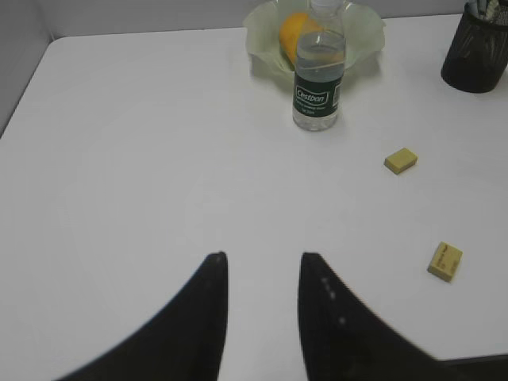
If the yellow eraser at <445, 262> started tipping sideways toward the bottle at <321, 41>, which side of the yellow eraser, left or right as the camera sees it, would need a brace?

left

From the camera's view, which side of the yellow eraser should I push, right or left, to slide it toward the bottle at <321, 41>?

right

